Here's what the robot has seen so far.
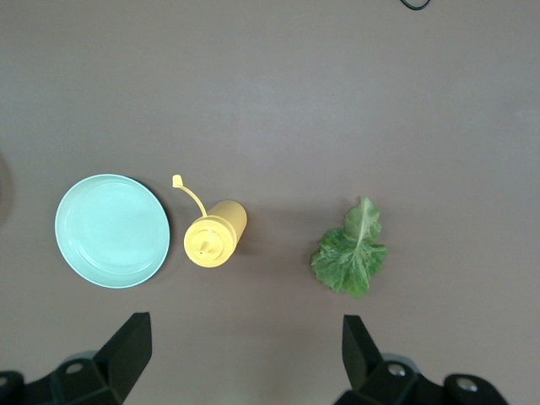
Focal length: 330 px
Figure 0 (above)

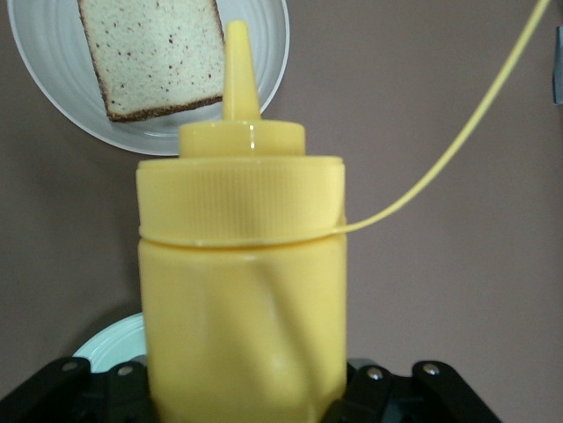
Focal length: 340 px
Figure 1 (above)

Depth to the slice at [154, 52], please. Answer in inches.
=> 10.3 inches
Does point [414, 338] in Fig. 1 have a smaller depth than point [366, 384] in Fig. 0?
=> No
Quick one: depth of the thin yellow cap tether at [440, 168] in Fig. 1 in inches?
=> 13.6 inches
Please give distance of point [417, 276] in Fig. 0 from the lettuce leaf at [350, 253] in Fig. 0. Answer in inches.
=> 5.1 inches
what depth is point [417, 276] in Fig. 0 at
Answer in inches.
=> 22.3 inches
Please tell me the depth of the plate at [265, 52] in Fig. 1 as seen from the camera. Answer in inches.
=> 11.2 inches
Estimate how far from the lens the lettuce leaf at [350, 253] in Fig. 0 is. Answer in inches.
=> 21.5 inches
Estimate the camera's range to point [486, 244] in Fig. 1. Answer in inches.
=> 14.7 inches
